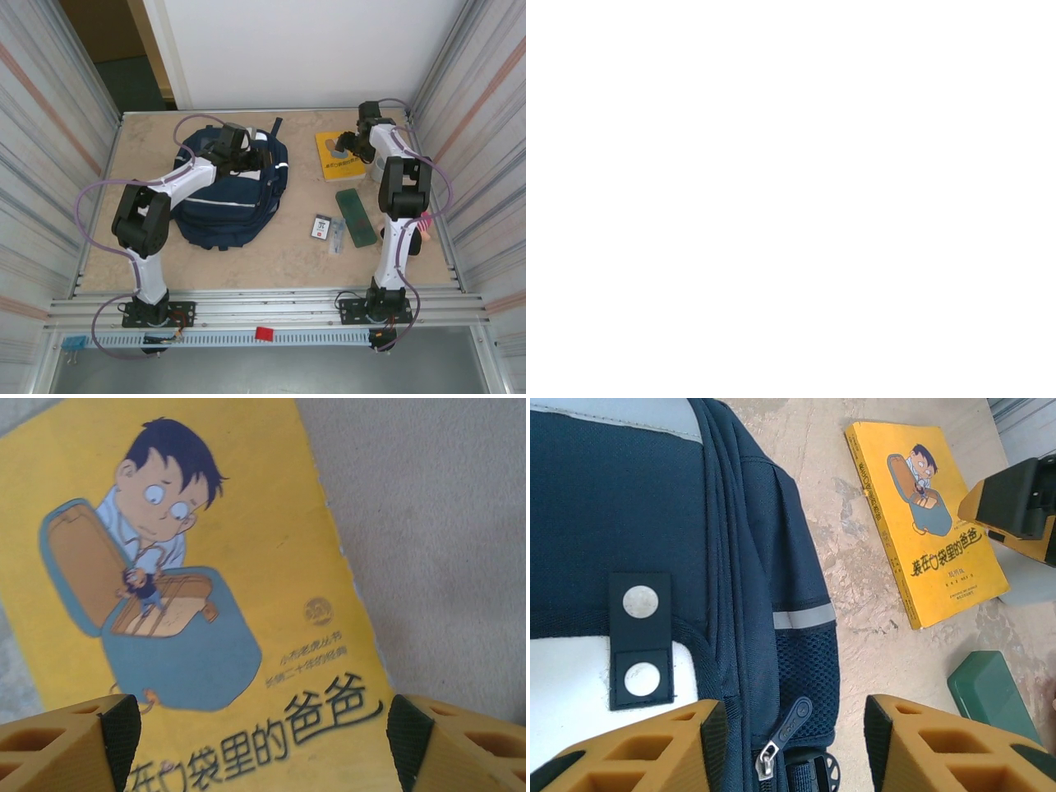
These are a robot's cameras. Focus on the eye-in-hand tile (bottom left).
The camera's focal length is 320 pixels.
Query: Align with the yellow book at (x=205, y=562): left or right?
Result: left
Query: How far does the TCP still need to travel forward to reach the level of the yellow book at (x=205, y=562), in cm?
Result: 3.8cm
